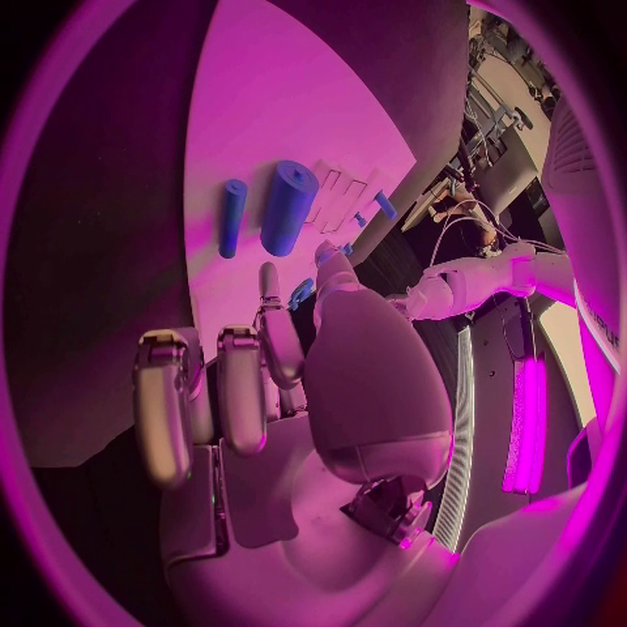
Input: Out of the large blue cylinder at (288, 208) and the point at (315, 242), which one is the farther away?
Output: point at (315, 242)
Input: Out of the point at (459, 379) and the point at (233, 135), which one is the farther away?
Output: point at (459, 379)
Input: Out of the point at (297, 160) and the point at (387, 205), which one is the farther away?
Output: point at (387, 205)
Input: Out of the point at (265, 182) and the point at (238, 276), which one is the farther away?
Output: point at (238, 276)
Input: Judging from the image, how far is the large blue cylinder at (288, 208) from the point at (459, 379)? Give it in centimetres. Roughly is fine.
Output: 320
